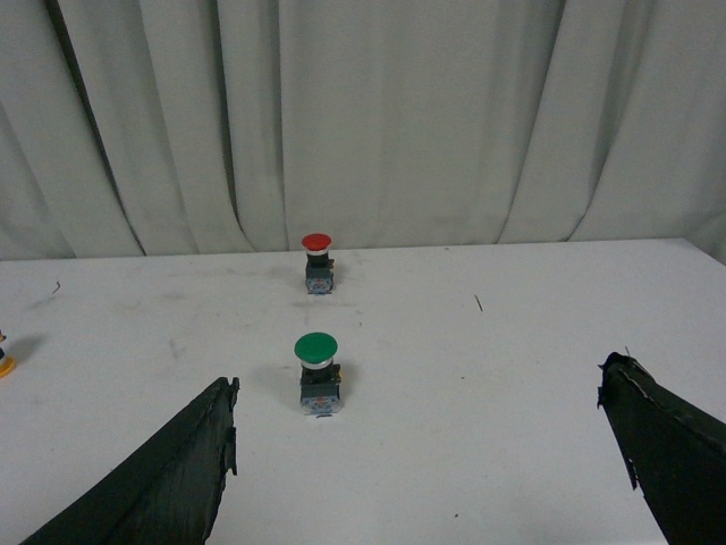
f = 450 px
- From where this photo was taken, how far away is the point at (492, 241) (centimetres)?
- Roughly 71.8cm.
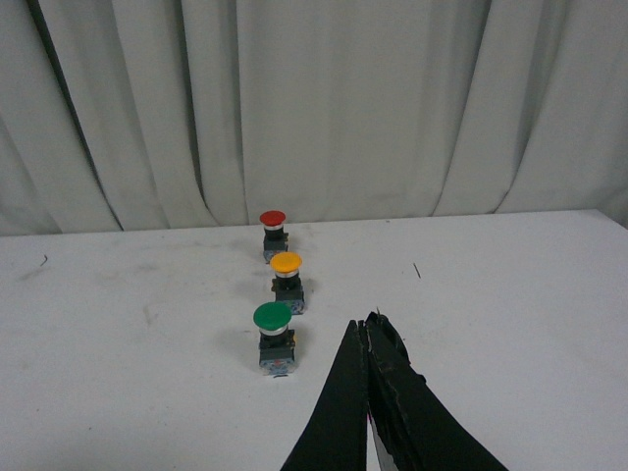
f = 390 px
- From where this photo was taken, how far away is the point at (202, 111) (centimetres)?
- Roughly 56.8cm.
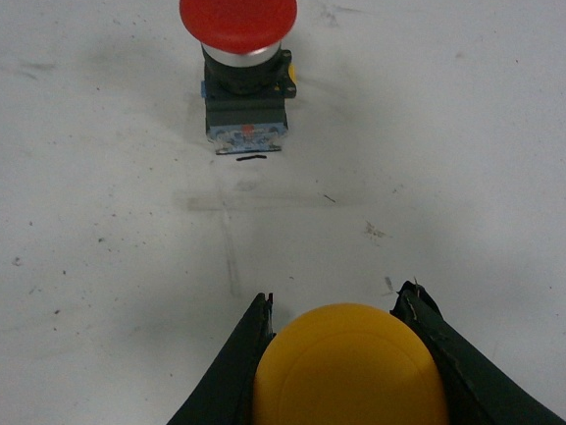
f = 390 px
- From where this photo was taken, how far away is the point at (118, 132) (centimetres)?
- Roughly 19.0cm.
